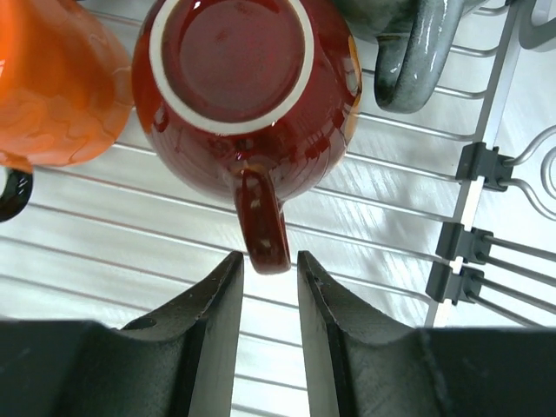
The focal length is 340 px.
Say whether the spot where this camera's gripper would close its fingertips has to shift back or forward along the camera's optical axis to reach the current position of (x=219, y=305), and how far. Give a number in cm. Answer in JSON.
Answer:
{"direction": "back", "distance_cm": 6.2}

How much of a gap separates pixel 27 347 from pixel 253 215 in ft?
0.328

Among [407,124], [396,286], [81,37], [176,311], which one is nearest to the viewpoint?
[176,311]

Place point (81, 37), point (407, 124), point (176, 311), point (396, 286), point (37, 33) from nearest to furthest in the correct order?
point (176, 311)
point (37, 33)
point (81, 37)
point (407, 124)
point (396, 286)

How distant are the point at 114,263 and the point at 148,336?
0.677 feet

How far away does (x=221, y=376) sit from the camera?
0.088 metres

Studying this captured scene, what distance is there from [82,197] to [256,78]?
0.609ft

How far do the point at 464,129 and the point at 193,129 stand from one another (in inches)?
7.36

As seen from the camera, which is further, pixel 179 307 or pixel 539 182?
pixel 539 182

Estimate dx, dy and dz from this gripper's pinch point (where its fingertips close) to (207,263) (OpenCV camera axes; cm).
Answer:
(-4.7, 1.7, 9.3)

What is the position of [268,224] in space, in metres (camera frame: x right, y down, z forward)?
(-0.003, 0.005, 0.133)

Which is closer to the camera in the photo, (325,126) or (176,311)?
(176,311)

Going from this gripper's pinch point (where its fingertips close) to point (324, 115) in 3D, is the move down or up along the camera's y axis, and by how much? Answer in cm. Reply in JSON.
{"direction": "up", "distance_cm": 5.7}

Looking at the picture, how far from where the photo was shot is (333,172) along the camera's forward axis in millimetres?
230

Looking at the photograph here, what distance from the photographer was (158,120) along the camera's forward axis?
132 mm

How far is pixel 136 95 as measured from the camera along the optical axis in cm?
13.9

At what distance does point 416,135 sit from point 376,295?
113mm

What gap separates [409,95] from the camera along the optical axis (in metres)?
0.141

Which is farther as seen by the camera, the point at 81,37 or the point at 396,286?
the point at 396,286

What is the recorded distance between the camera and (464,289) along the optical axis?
0.607ft

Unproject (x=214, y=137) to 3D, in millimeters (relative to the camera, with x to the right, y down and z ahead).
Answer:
(-23, -26, 121)

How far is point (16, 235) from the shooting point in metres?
0.246

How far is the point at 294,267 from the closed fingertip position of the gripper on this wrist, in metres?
0.094

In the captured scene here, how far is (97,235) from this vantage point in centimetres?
24.3

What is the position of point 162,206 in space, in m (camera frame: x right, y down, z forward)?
(-0.081, -0.004, 0.239)

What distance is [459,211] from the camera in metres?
0.178

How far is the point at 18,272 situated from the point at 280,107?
0.248 meters
